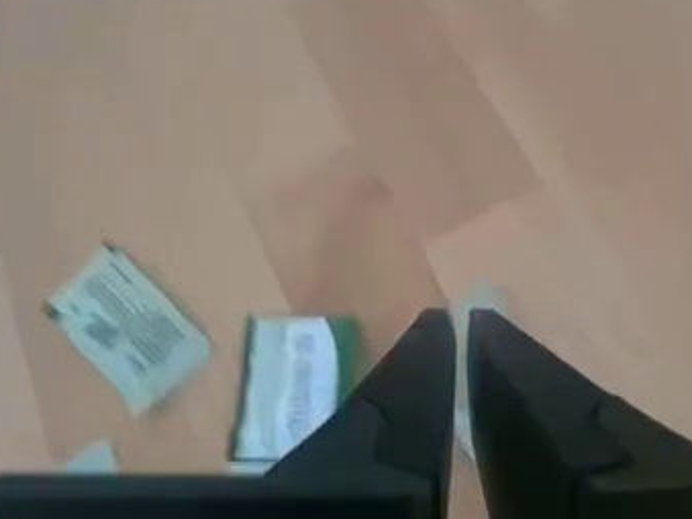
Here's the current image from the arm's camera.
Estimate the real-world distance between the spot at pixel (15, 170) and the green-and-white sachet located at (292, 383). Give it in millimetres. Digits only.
145
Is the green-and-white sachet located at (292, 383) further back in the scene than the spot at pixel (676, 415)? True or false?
true
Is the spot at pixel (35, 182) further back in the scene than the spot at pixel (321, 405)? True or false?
true
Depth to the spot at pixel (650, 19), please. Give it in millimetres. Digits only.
225
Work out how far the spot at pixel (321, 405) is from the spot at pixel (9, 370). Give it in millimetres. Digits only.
113
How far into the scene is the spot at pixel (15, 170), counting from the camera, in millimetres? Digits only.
267
